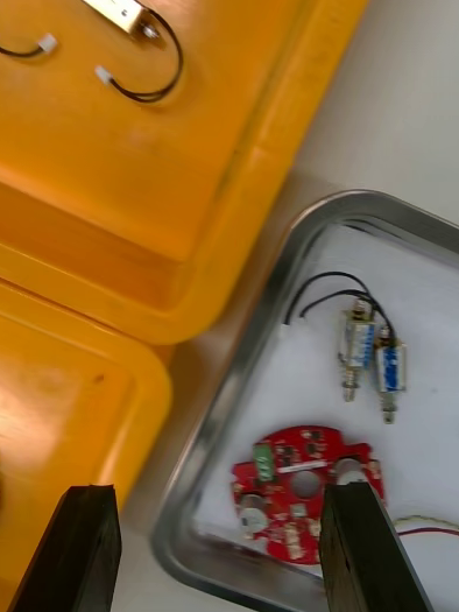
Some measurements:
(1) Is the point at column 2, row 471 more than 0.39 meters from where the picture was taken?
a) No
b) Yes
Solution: a) No
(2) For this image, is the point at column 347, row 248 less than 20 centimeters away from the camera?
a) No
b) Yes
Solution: a) No
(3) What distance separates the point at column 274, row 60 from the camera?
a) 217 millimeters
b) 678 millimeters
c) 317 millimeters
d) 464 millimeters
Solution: a) 217 millimeters
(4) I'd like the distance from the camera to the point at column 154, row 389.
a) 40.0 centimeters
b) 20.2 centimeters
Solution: b) 20.2 centimeters
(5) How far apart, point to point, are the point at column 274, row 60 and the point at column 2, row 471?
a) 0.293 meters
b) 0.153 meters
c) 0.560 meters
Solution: a) 0.293 meters
